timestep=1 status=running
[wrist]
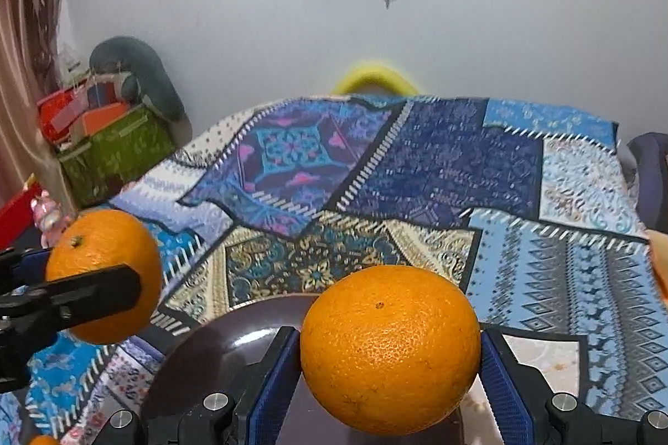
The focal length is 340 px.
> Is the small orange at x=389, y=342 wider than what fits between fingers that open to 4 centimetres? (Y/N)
Y
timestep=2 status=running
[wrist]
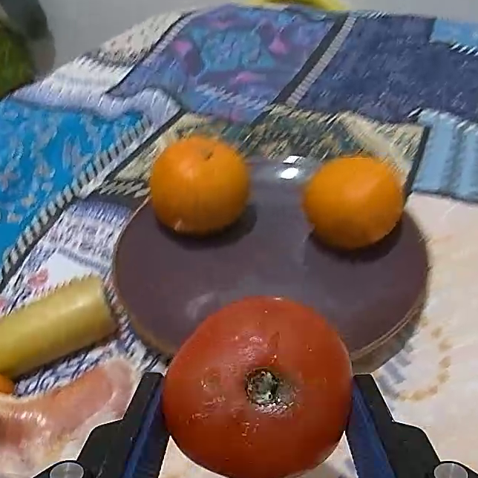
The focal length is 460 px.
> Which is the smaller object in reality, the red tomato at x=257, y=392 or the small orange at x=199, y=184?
The red tomato
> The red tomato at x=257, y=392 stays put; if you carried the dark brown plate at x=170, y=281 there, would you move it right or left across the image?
Right
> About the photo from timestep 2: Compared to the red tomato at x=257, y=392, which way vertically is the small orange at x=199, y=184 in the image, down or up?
Up
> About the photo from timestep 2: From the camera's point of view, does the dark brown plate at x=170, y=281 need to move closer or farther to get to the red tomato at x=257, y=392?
Closer
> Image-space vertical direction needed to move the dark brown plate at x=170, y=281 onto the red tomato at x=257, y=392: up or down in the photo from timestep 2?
Down
